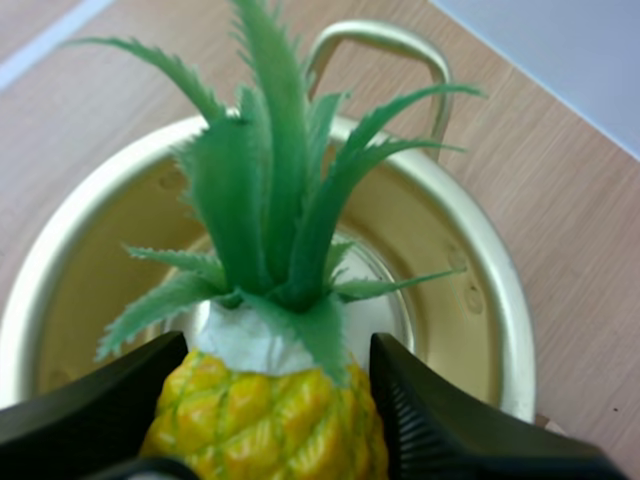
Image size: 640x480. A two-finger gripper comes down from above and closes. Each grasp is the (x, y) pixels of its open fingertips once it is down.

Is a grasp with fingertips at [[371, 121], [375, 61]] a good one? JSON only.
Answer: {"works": true}

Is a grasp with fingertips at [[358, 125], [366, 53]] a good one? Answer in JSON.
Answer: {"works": true}

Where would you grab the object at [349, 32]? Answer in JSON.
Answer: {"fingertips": [[360, 122], [361, 57]]}

